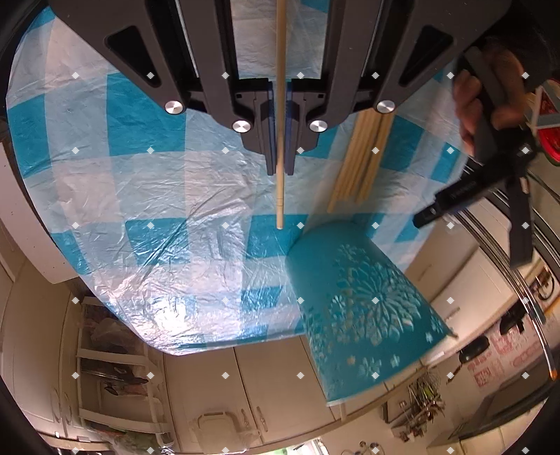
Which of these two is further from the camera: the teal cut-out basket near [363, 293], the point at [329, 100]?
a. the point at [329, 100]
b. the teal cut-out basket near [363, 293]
b
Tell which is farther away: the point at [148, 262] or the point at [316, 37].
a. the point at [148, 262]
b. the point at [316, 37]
a
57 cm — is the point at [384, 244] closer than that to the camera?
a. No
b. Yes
b
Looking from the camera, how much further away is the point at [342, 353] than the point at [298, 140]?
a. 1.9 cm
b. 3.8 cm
b
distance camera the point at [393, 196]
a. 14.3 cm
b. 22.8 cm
b
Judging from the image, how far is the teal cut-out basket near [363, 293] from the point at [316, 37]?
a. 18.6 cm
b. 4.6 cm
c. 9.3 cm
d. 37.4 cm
a
